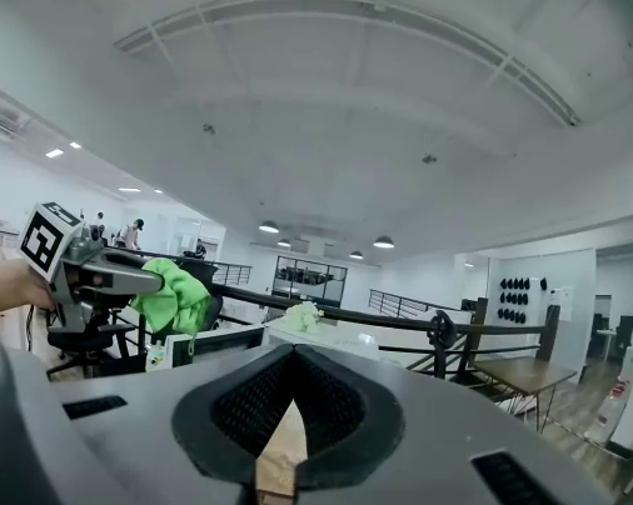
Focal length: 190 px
Measure how far the spot at (397, 106) and the green cloth located at (177, 294) are from each other. Use feet. Round it. Just the number.
11
Does the gap between the lens and the spot at (357, 100) exceed 4.1 ft? Yes or no?
yes
Which has the lower depth value, the spot at (397, 106) or the green cloth located at (177, 294)?
green cloth located at (177, 294)
